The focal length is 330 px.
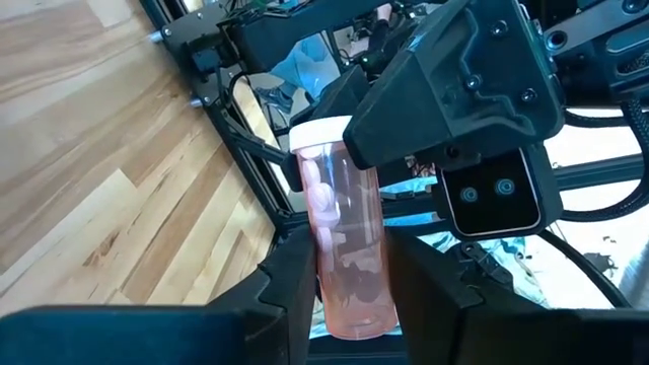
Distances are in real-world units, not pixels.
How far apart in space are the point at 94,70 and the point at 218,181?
0.232 meters

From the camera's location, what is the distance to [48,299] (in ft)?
0.949

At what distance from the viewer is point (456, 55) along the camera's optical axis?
124mm

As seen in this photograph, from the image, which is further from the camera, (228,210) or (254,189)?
(254,189)

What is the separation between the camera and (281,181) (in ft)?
2.363

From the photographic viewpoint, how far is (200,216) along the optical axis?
48.9 centimetres

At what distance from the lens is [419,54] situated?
0.362 feet

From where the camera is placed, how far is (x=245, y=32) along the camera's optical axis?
1.513 ft

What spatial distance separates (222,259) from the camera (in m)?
0.519

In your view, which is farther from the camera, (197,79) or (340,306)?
(197,79)

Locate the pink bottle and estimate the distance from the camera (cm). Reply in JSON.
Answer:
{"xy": [349, 289], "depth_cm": 9.7}

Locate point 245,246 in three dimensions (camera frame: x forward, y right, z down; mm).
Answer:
(585, -143, 110)

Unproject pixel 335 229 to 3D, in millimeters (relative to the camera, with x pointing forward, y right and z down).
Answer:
(98, 3, 13)

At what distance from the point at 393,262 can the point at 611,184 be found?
0.623 metres

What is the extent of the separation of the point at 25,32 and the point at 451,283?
43.0cm

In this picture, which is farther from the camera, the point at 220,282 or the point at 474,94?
the point at 220,282

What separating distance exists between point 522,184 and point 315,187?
0.102 m

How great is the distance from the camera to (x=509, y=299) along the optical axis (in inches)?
2.44
